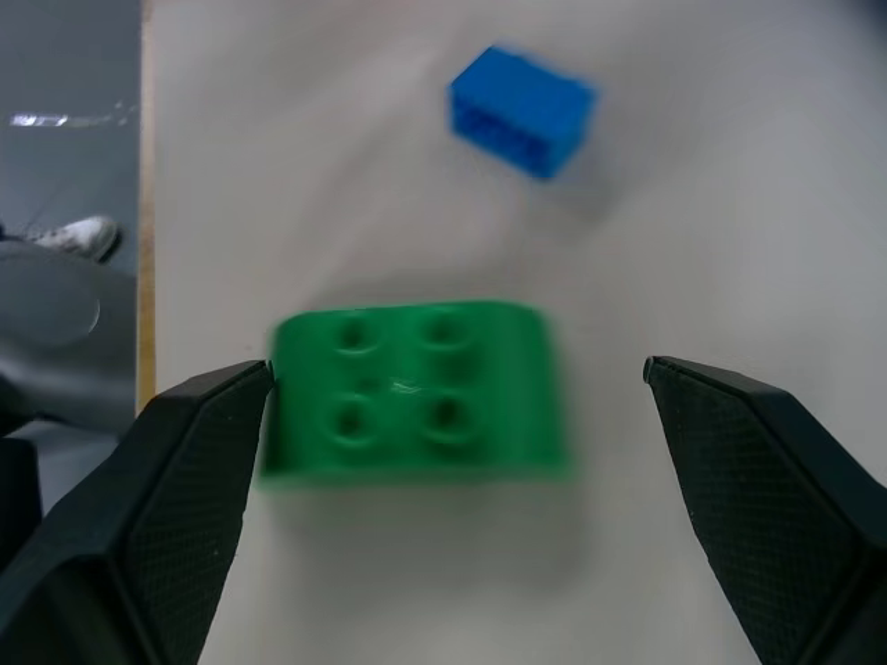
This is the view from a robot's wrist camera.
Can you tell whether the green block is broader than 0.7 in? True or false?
True
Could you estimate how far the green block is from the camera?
3.8 in
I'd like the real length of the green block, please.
2.1 in
